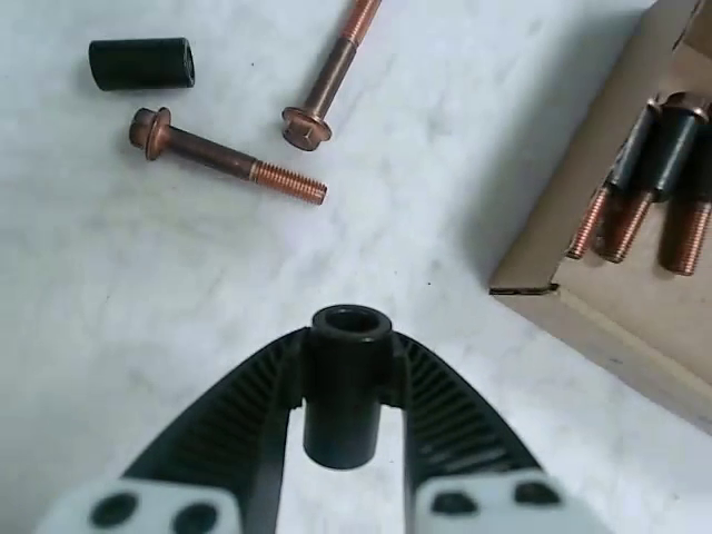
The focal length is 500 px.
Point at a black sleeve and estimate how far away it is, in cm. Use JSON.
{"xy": [344, 383], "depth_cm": 11.9}
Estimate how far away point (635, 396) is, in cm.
21.0
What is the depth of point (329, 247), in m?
0.20
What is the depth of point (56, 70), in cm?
18.9
